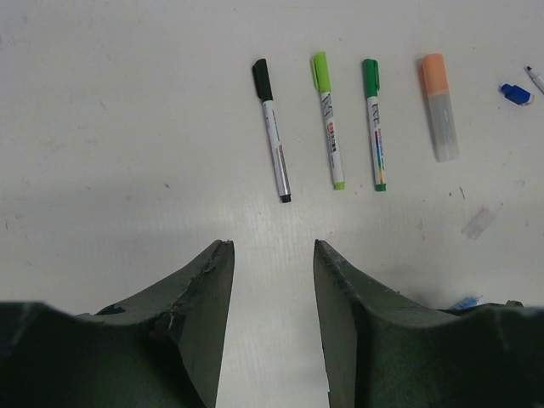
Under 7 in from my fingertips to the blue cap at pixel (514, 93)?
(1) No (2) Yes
1
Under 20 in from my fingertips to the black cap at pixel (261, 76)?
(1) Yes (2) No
1
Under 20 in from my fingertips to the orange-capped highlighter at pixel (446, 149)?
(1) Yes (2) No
1
